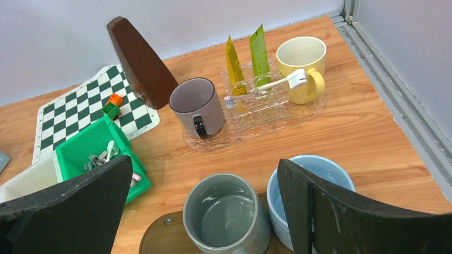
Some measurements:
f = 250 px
the green bin near (88, 143) left-right offset (cm; count left as positive): 25.5
the tray near (169, 252) left/right from fingers (cm; count left as positive): 5.7
the tray near (169, 252) distance along gripper axis (cm): 1.1
